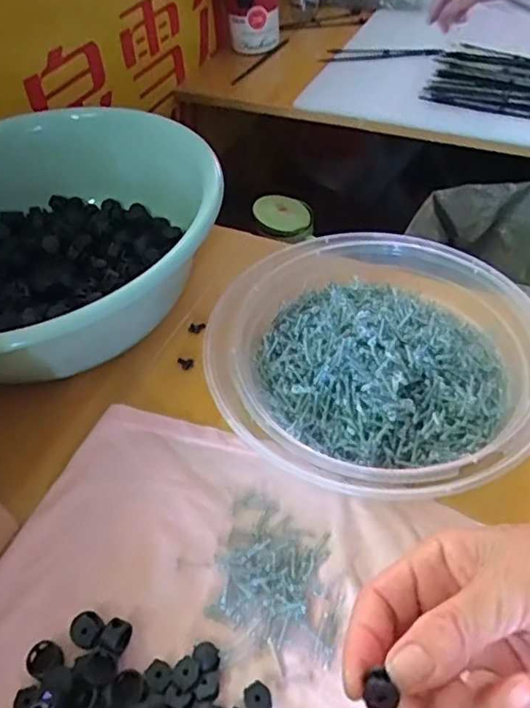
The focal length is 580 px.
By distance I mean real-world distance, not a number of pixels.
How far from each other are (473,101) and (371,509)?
1.985 ft

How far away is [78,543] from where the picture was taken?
352 mm

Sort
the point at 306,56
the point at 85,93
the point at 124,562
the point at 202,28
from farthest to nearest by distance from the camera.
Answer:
the point at 306,56
the point at 202,28
the point at 85,93
the point at 124,562

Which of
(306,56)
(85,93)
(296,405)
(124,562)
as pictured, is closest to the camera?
(124,562)

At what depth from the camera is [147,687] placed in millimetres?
297

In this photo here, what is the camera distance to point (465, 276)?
0.45 meters

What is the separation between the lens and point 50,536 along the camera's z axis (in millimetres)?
355

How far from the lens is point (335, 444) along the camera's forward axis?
37.1 centimetres

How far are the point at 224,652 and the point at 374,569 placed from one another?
93mm

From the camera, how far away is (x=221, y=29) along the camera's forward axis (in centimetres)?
88.6

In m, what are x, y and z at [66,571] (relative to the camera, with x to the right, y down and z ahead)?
(-0.116, 0.126, 0.342)

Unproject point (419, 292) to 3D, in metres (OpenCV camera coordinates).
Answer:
(0.122, -0.049, 0.464)

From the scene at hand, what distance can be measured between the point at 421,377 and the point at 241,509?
144mm

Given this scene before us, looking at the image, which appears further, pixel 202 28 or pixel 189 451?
pixel 202 28

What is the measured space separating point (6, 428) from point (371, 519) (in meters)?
0.25

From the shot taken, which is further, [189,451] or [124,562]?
[189,451]

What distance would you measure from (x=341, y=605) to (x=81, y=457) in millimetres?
186

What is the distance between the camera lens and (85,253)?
49.0cm

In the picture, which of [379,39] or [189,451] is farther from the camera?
[379,39]

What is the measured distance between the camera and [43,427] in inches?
16.19

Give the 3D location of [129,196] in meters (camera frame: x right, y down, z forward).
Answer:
(-0.130, -0.151, 0.543)

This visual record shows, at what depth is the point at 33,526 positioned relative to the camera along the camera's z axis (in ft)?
1.18

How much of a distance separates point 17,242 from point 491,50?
2.331 ft
